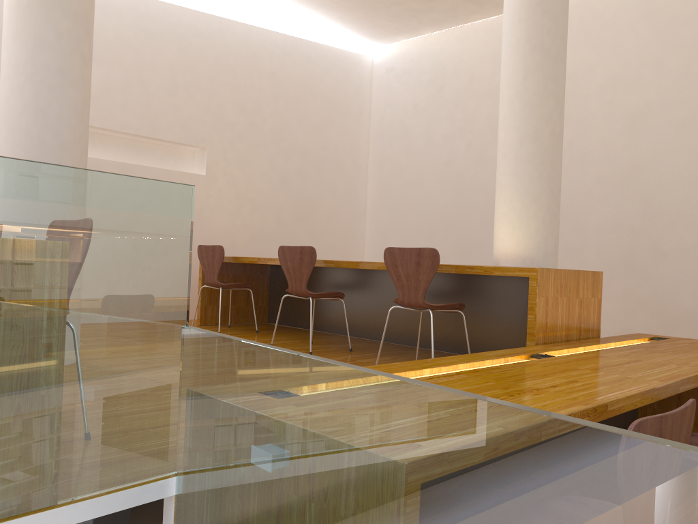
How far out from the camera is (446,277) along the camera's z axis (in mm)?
4260

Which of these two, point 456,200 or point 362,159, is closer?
point 456,200

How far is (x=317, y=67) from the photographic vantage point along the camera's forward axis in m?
6.75

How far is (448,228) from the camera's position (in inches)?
255

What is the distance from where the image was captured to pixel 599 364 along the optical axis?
2.39 meters

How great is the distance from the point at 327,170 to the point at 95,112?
264 cm

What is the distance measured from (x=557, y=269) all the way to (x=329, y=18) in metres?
4.50

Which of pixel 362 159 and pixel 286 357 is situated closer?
pixel 286 357

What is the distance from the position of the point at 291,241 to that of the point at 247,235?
57 cm

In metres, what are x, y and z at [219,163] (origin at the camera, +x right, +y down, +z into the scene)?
(-1.27, -0.96, 5.90)

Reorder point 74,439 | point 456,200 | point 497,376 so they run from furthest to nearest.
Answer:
1. point 456,200
2. point 497,376
3. point 74,439

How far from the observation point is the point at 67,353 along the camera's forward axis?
4.52ft

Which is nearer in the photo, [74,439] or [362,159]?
[74,439]

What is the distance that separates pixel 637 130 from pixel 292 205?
341cm

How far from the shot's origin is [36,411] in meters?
1.33

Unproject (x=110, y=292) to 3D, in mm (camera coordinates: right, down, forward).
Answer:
(-572, 73, 1452)

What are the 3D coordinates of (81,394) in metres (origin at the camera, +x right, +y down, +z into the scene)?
(-0.62, 0.31, 1.40)

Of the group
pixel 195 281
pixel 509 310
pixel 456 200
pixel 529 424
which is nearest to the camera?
pixel 529 424

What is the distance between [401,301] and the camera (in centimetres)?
335

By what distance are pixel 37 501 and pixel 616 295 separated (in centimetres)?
488

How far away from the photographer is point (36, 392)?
1.33 metres

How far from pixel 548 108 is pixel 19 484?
3617mm

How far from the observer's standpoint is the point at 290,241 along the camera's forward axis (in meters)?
6.55
